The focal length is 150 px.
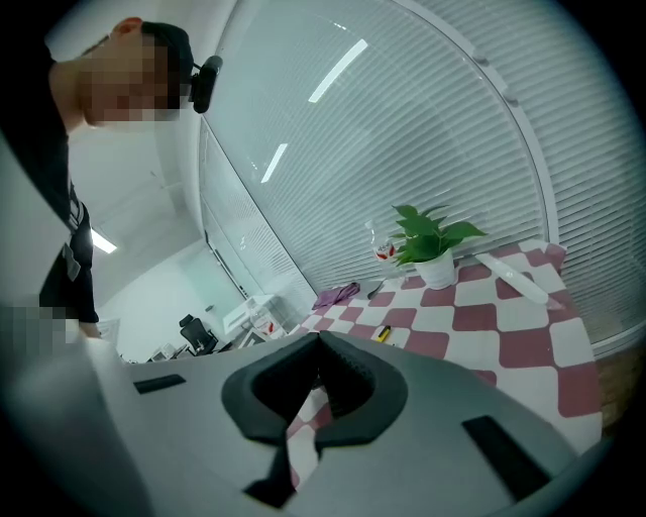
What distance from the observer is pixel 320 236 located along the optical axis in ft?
2.383

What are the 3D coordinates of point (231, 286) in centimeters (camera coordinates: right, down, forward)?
(-216.1, 72.2, 331.1)

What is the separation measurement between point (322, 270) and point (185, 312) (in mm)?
3537

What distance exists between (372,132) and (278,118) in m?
0.424

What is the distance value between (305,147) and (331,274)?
610 millimetres

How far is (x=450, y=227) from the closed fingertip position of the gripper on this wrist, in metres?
0.339

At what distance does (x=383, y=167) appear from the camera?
0.406m

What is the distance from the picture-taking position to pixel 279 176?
67.9 centimetres

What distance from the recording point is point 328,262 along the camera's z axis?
787 mm

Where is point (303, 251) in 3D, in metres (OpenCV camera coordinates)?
(-0.108, -0.024, 0.874)

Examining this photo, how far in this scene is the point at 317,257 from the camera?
0.822 metres

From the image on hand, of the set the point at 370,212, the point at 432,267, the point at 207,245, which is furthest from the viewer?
the point at 207,245

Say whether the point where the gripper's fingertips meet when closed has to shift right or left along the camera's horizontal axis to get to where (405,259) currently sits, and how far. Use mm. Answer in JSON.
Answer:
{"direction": "right", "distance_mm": 205}

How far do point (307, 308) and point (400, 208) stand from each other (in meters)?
1.081

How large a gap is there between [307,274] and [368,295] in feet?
1.725

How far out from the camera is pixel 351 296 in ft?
1.973

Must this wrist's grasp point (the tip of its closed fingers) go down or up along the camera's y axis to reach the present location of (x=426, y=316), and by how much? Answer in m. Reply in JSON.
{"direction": "down", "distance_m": 0.084}

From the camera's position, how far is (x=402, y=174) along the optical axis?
38.4cm

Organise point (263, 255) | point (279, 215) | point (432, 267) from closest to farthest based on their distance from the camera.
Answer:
1. point (432, 267)
2. point (279, 215)
3. point (263, 255)

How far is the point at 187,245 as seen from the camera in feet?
9.358

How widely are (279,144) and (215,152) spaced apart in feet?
2.794

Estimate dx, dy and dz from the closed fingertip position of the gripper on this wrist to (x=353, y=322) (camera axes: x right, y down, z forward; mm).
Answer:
(105, 152, 337)

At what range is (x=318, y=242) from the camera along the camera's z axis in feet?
2.478

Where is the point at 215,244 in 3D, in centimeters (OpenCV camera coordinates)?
(-203.6, -21.5, 257.4)

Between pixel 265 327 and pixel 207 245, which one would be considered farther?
pixel 207 245

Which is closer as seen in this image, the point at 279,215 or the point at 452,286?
the point at 452,286

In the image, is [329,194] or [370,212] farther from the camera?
[329,194]
